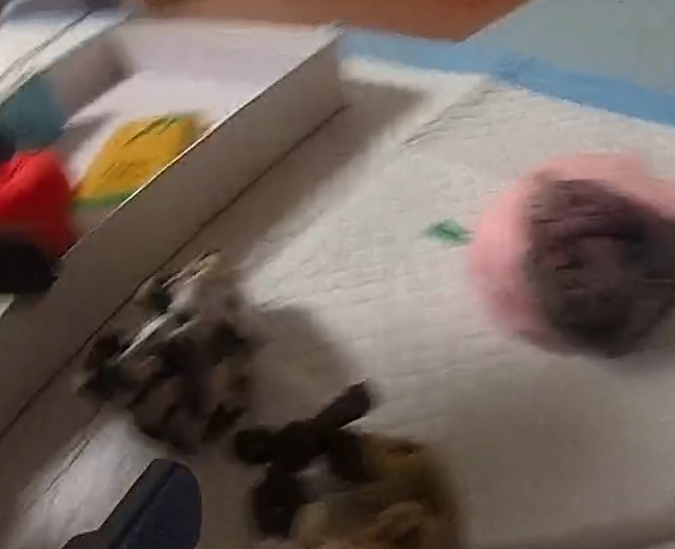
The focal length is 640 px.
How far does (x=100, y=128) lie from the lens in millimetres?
407

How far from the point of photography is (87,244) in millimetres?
228

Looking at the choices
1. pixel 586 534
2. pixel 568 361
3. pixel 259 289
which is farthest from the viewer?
pixel 259 289

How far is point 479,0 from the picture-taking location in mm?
422

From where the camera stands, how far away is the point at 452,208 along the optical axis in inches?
10.22

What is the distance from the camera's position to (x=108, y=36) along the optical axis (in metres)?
0.453

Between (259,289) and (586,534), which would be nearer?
(586,534)

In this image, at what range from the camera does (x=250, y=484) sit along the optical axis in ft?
0.623

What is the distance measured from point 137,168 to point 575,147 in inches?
7.87

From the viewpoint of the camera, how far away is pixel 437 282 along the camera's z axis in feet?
0.757

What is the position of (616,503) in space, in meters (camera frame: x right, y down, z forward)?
(0.074, 0.063, 0.153)

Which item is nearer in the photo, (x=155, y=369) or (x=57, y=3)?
(x=155, y=369)

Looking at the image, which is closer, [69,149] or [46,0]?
[69,149]

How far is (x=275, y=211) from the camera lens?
28.6 cm

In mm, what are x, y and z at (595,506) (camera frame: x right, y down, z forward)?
(68, 64, 155)

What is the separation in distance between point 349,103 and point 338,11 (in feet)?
0.503

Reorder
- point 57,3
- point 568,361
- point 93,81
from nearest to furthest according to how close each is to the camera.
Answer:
point 568,361
point 93,81
point 57,3

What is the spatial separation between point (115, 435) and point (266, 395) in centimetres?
6.0

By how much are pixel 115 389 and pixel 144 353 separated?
0.072 ft

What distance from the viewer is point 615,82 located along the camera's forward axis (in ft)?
1.000

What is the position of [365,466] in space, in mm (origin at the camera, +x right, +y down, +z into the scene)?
(6, 49, 159)

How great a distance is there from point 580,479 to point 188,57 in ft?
1.183

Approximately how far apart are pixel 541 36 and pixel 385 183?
166 millimetres
